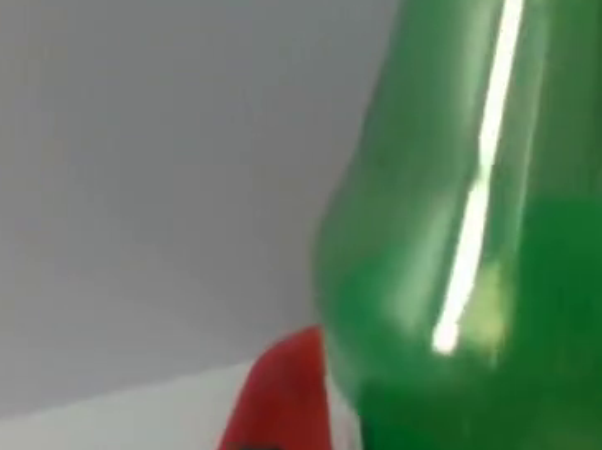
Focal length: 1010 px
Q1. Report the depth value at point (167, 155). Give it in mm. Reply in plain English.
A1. 347 millimetres or so.

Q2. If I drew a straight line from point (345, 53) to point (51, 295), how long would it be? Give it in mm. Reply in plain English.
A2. 133 millimetres

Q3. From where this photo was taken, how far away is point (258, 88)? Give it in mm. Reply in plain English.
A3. It's about 346 millimetres away.

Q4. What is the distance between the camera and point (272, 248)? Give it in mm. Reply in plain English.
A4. 374 millimetres from the camera.

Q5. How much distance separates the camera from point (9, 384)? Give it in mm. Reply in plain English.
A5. The depth is 367 millimetres.

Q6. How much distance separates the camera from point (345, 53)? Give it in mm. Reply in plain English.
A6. Depth: 350 millimetres.

